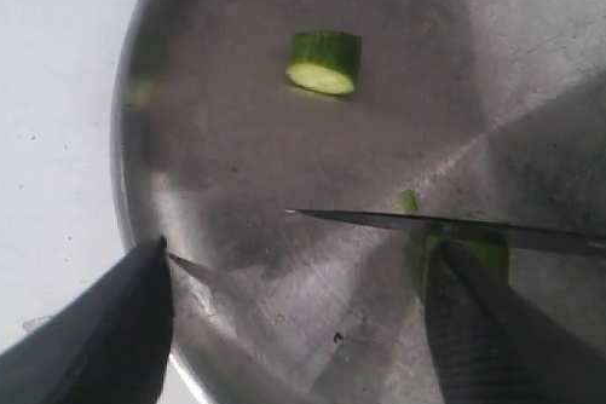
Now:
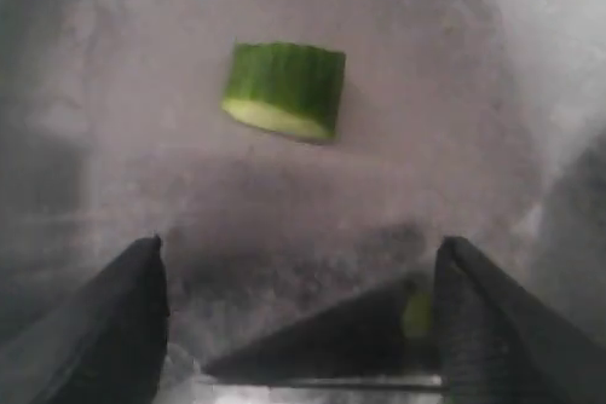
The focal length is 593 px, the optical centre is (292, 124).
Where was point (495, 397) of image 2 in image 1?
on the gripper
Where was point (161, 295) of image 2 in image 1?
on the gripper
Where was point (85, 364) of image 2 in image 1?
on the gripper
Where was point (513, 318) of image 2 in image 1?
on the gripper
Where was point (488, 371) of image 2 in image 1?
on the gripper
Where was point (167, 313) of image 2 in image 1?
on the gripper
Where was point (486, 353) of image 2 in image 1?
on the gripper
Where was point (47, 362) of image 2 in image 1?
on the gripper
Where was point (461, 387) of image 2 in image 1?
on the gripper
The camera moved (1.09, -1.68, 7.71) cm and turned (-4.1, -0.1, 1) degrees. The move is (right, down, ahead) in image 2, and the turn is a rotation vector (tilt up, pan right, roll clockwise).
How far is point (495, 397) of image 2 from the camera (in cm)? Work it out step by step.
Same point in image 1: it moves with the camera, so can't triangulate
Estimated depth ≈ 8.9 cm
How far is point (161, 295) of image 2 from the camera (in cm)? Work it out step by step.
Same point in image 1: it moves with the camera, so can't triangulate
Estimated depth ≈ 11.2 cm
